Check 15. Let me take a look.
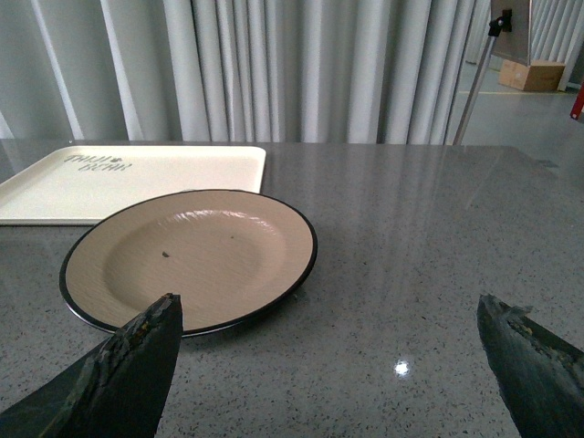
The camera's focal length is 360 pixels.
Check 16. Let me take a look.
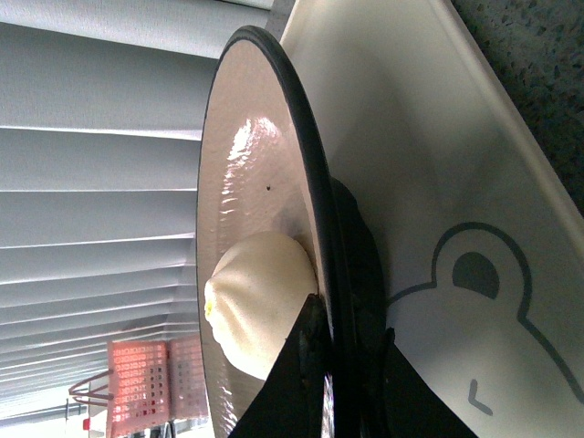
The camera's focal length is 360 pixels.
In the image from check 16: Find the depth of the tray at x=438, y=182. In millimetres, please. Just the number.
115
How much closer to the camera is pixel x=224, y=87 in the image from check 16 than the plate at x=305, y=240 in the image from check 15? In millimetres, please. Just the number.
170
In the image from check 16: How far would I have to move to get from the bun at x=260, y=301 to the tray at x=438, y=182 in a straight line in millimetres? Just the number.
70
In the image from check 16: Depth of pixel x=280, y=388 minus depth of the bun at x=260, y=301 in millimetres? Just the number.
-59
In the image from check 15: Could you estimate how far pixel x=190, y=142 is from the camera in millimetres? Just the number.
731
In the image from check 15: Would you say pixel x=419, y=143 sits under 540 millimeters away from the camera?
No
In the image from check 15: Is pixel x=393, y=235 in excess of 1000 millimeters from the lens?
No
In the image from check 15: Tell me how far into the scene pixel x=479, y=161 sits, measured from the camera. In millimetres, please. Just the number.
651
